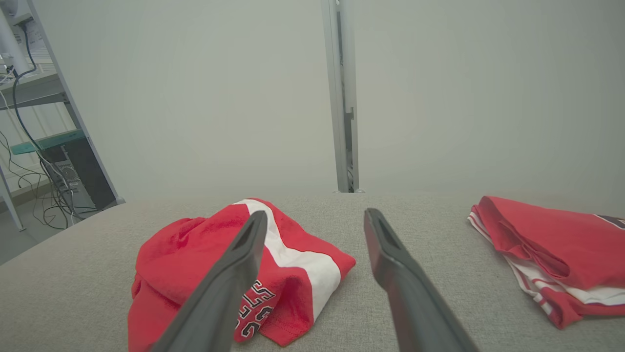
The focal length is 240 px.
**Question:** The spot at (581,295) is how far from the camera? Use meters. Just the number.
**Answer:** 0.193

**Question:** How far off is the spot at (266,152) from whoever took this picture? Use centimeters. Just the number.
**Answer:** 79.1

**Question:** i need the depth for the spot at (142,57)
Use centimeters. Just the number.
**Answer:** 74.1

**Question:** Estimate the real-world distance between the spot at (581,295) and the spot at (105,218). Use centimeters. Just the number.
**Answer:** 76.3

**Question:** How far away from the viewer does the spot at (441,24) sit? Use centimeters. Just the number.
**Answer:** 55.7

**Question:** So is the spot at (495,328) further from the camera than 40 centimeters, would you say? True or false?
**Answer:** False

